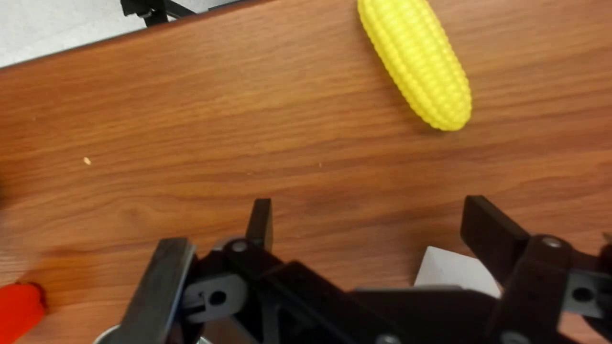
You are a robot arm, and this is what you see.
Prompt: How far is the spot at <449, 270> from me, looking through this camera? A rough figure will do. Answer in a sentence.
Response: Along the camera's viewing axis, the spot at <449, 270> is 23 cm out.

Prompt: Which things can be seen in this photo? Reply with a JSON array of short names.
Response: ["corn cob", "wood-grain tabletop", "black gripper", "white object", "red object"]

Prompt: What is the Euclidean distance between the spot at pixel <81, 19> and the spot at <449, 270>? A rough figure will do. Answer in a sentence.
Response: A straight line from the spot at pixel <81, 19> to the spot at <449, 270> would be 112 cm long.

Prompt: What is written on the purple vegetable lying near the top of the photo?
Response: The vegetable is yellow, with no visible writing.

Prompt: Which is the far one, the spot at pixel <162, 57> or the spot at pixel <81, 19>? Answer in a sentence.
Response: Checking the spot at pixel <162, 57> against the spot at pixel <81, 19>, the farther from the camera turns out to be the spot at pixel <81, 19>.

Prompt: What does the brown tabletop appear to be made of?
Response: Wood, or a wood-look laminate

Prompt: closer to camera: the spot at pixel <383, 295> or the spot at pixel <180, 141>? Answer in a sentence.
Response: Looking at the spot at pixel <383, 295> and the spot at pixel <180, 141>, what sits nearer the lens is the spot at pixel <383, 295>.

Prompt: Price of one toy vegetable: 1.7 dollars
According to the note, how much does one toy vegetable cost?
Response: One toy vegetable costs 1.7 dollars.

